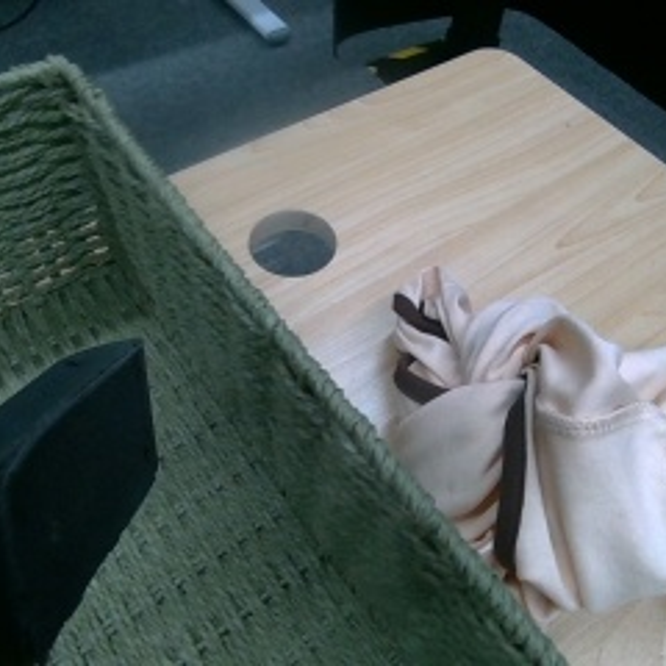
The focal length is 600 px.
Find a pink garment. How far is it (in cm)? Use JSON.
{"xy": [622, 542], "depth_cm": 19.9}
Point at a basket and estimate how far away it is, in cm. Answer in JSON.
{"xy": [37, 253], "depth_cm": 28.1}
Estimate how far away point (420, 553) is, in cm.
15.3
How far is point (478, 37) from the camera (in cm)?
134.5
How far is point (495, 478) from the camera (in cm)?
21.8
